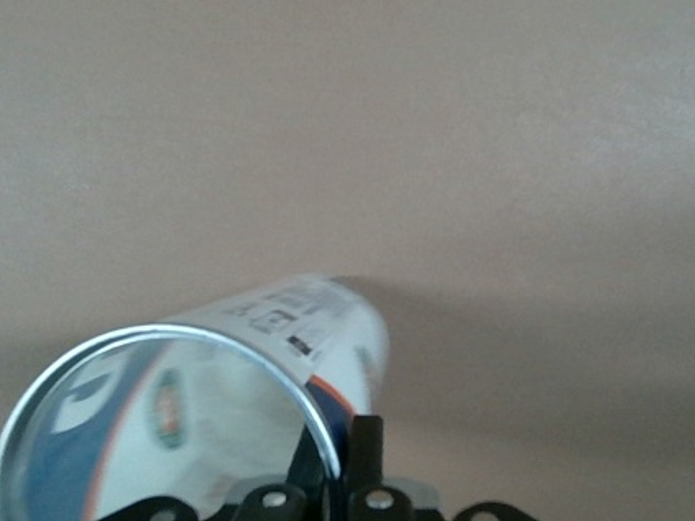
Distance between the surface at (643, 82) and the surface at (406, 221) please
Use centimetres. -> 14.9 cm
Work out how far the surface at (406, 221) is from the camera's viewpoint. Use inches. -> 13.5 in
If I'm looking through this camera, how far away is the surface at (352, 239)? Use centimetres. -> 34.5 cm
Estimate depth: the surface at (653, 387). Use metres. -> 0.339 m
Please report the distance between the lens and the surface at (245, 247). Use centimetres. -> 34.8 cm
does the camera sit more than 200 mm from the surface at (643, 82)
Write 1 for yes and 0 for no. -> 1
